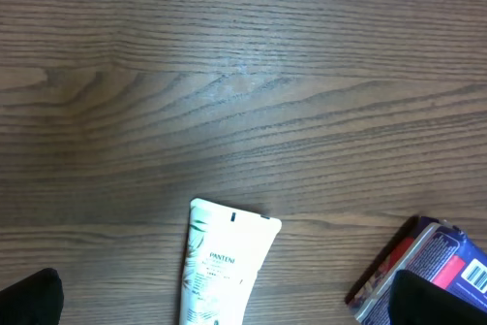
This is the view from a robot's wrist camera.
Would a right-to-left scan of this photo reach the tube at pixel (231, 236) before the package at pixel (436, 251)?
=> no
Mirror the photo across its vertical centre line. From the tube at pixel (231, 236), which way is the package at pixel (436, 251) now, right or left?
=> left
